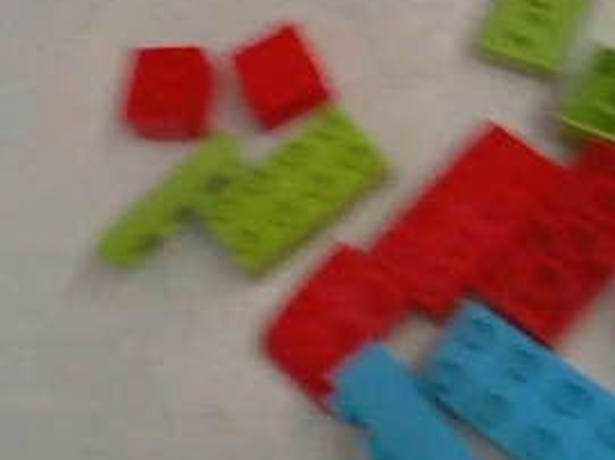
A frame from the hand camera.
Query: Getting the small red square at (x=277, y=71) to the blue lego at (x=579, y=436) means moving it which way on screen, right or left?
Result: right
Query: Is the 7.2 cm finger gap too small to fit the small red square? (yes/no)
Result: no
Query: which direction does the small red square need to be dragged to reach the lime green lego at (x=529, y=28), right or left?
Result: right
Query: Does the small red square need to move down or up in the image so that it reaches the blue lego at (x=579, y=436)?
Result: down
